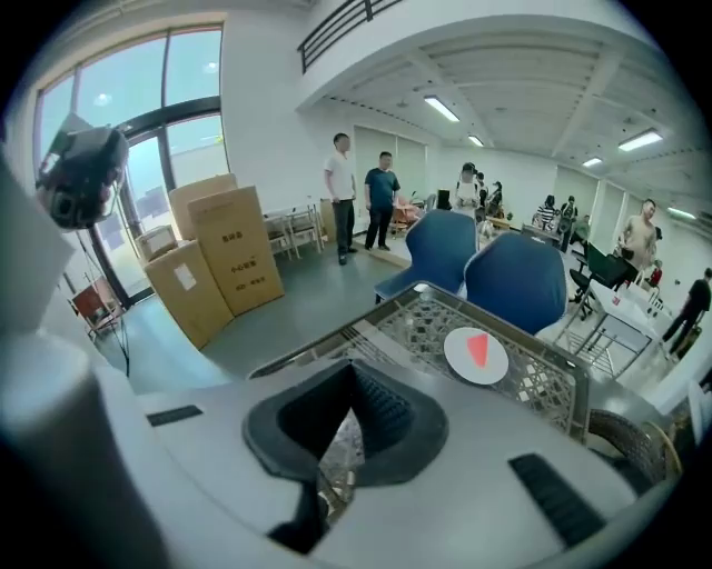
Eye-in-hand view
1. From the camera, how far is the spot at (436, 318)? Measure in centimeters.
roughly 44 cm
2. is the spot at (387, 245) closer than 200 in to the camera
yes
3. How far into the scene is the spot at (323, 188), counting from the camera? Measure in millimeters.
roughly 2968 mm
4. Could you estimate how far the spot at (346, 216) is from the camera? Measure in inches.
roughly 83 in
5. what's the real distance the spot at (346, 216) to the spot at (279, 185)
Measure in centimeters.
roughly 144 cm
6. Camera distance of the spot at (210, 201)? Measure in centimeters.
roughly 94 cm
